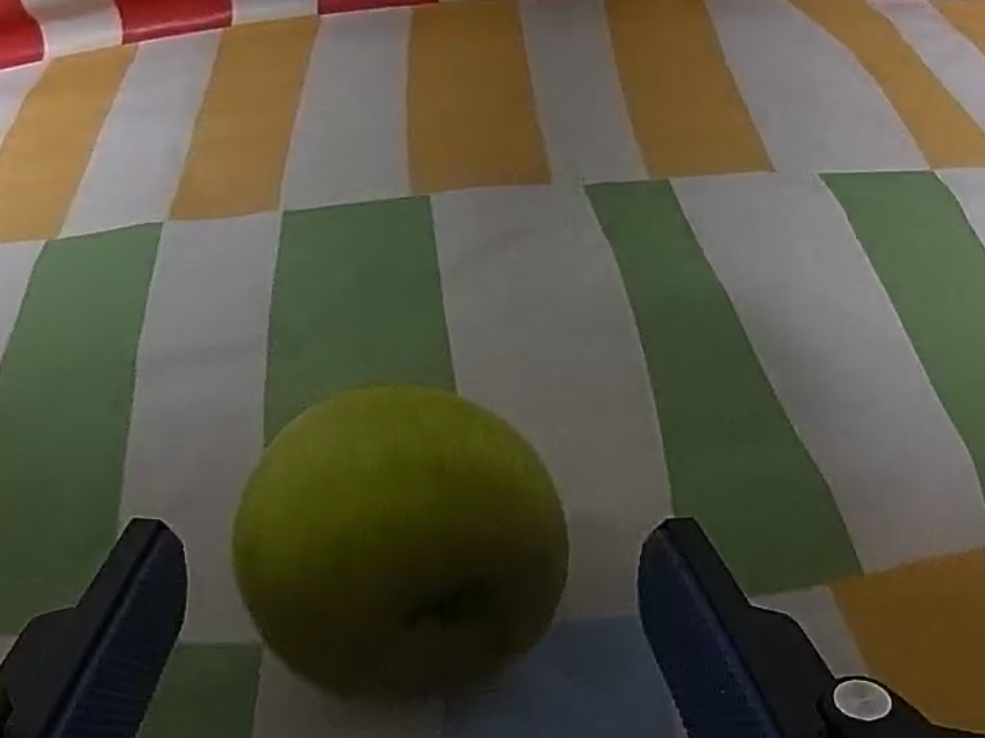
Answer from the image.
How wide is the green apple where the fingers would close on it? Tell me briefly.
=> Edge to edge, the green apple spans 4.8 cm.
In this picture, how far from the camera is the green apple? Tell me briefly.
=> The camera is separated from the green apple by 10.4 cm.
